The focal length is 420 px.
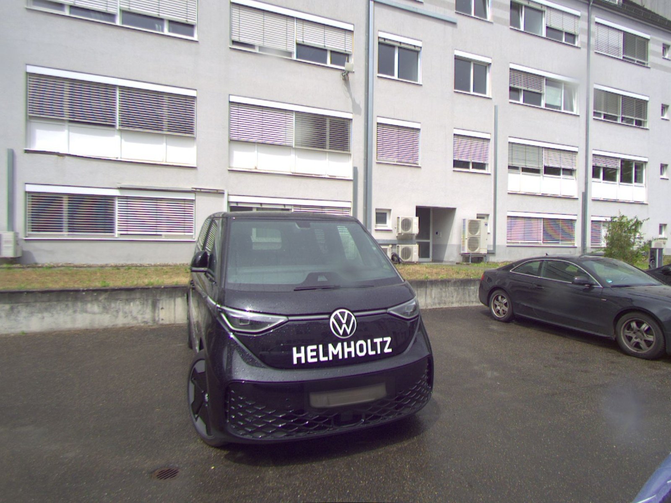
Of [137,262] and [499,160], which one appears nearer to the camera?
[137,262]

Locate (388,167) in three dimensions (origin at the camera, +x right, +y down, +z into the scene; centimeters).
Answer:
(196, -300, 1531)

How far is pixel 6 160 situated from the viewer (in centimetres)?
1128

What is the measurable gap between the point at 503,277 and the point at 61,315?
805 centimetres

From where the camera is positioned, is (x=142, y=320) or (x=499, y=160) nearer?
(x=142, y=320)

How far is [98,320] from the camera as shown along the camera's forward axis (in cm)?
726

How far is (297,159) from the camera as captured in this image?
14.3 metres

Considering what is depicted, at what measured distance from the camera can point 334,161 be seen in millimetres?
14733

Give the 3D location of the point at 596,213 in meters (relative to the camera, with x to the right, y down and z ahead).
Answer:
(12.42, -1.76, 19.34)

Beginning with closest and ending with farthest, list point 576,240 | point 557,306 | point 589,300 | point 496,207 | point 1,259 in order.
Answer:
point 589,300 < point 557,306 < point 1,259 < point 496,207 < point 576,240

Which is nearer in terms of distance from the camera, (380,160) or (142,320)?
(142,320)

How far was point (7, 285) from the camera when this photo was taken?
7610 millimetres

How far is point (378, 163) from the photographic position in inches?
597

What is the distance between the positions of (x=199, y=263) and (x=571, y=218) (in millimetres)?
19591

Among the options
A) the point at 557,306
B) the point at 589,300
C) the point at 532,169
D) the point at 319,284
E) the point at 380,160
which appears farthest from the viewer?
the point at 532,169

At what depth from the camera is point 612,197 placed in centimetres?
1990

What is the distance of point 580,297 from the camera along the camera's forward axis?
21.8ft

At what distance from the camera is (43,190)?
11615 millimetres

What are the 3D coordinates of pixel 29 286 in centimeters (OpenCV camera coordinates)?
(-517, 57, 726)

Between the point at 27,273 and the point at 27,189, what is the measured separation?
325 cm

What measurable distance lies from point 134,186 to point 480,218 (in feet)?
40.0

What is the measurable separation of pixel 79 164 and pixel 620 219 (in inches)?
789

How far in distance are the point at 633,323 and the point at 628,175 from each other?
2092 centimetres
